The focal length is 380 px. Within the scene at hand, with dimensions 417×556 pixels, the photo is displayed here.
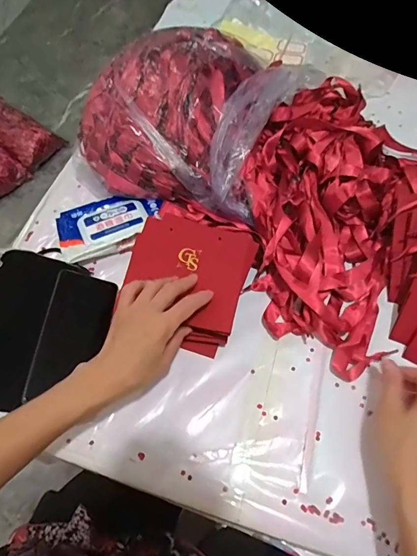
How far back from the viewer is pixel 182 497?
1.349 ft

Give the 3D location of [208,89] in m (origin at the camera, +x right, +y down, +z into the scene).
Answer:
(0.000, -0.265, 0.539)

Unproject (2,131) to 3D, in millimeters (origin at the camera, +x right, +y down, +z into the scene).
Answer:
(-823, -586, 1529)

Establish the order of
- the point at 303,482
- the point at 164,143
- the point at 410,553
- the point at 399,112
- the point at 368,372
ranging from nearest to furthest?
the point at 410,553 < the point at 303,482 < the point at 368,372 < the point at 164,143 < the point at 399,112

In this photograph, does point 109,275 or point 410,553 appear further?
point 109,275

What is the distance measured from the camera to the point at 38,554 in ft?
1.375

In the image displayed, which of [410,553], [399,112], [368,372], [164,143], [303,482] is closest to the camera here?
[410,553]

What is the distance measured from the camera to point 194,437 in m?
0.436

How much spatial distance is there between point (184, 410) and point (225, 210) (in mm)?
264

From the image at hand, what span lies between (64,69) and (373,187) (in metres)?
1.813

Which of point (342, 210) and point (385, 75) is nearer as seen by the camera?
point (342, 210)

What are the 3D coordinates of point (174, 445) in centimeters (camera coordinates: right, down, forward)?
(-3.9, 18.9, 43.2)

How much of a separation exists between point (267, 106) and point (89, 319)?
364 millimetres

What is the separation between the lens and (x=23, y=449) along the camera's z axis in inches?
13.10

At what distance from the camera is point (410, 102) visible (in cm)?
69.4

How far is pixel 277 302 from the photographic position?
1.657 ft

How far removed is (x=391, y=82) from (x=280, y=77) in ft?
0.986

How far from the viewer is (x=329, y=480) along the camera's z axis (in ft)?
1.377

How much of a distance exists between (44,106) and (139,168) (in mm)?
1584

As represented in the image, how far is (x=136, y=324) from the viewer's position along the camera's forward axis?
0.391m

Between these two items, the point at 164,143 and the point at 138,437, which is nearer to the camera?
the point at 138,437

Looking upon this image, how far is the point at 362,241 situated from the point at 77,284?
1.275 feet

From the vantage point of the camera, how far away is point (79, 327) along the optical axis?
470 mm
